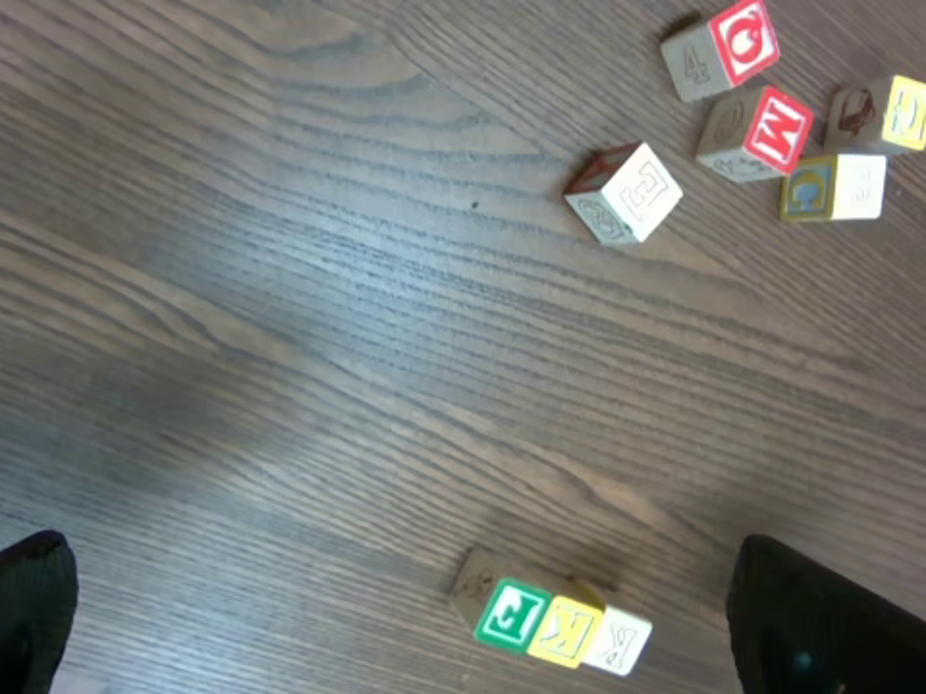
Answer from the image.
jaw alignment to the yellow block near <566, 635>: right 7.8 centimetres, down 16.8 centimetres
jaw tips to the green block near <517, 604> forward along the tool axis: 12.4 centimetres
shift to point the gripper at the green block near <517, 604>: right 5.5 centimetres, down 14.7 centimetres
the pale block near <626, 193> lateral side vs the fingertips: right
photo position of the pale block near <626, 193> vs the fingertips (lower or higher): higher
